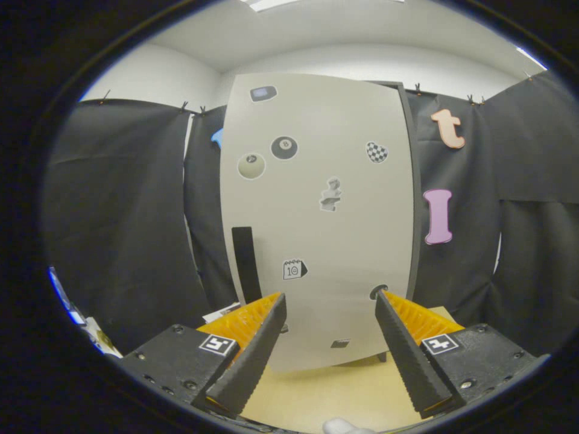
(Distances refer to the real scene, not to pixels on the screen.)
distance between pixel (412,91) and pixel (490,279)	128 cm.
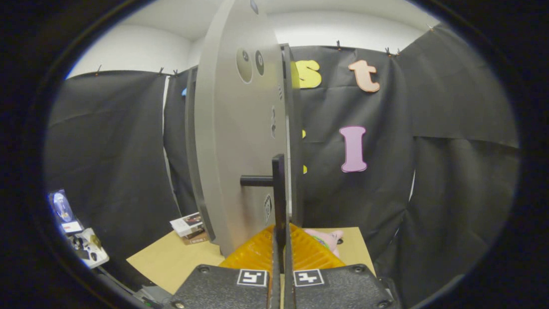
distance between the pink shoe at (327,238) and the tan table at (176,260)	73 cm.
